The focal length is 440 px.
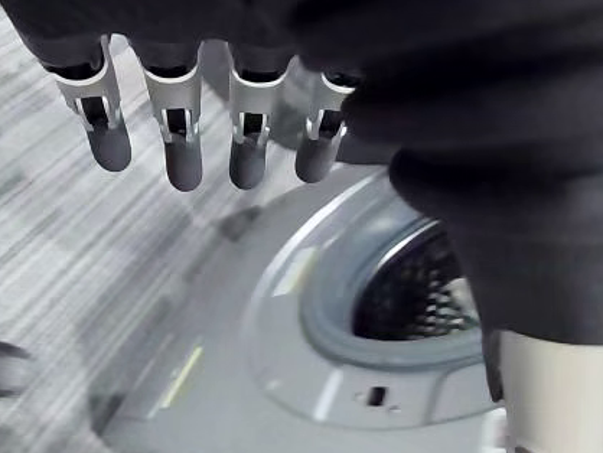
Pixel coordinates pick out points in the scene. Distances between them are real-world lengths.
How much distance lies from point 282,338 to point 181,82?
40.6 cm

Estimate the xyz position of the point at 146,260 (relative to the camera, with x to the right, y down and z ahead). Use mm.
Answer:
(-245, 54, 666)

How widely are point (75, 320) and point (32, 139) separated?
265mm

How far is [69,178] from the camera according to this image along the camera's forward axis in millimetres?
617

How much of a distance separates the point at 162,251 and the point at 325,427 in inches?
17.16

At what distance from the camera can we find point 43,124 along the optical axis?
0.610 meters

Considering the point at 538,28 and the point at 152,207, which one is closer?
the point at 538,28

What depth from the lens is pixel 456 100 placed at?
0.191 feet

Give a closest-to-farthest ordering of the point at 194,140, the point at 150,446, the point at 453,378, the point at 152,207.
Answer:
the point at 194,140
the point at 453,378
the point at 150,446
the point at 152,207

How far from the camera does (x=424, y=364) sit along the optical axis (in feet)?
1.126

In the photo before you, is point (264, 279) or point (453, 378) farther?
point (264, 279)

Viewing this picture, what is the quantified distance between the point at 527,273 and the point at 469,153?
2.1cm

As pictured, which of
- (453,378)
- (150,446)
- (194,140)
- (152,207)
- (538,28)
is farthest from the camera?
(152,207)

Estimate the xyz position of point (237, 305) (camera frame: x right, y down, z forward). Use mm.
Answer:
(-98, 120, 649)

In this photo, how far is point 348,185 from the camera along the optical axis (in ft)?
2.391

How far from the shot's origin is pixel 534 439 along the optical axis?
9.2 cm

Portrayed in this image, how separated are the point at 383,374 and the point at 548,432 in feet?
0.934

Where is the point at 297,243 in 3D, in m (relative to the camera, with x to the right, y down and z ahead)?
(-0.007, 0.027, 0.680)

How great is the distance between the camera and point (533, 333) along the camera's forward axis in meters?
0.077

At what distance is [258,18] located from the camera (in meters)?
0.068

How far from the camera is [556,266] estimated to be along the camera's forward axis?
0.214 ft

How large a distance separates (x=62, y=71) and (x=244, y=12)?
2.85 inches
